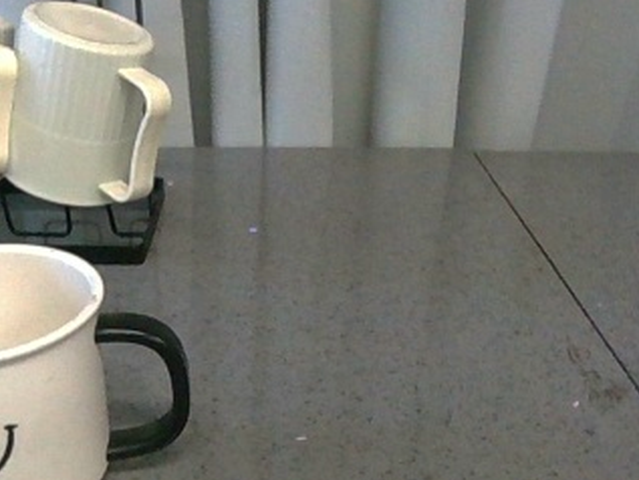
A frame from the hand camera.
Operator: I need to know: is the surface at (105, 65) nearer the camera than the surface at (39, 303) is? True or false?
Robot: False
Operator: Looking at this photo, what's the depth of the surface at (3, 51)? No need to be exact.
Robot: Around 17 inches
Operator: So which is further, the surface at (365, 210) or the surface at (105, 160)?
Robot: The surface at (365, 210)
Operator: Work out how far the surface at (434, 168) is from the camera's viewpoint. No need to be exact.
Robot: Around 27 inches
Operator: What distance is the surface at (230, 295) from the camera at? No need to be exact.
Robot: Around 19 inches
